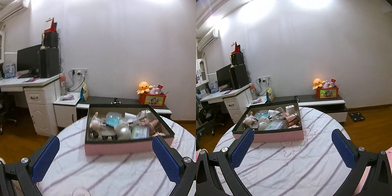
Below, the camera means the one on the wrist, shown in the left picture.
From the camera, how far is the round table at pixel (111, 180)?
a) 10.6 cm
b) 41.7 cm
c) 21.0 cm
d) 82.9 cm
c)

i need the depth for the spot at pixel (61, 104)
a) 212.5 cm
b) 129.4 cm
b)

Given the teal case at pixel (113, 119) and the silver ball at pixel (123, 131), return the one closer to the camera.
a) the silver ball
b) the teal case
a)

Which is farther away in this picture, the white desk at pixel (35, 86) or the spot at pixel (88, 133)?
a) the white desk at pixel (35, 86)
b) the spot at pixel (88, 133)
a)

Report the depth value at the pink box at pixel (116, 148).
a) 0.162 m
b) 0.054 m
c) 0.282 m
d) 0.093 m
c)

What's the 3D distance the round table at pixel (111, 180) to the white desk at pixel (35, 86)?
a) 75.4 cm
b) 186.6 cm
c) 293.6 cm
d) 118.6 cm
d)

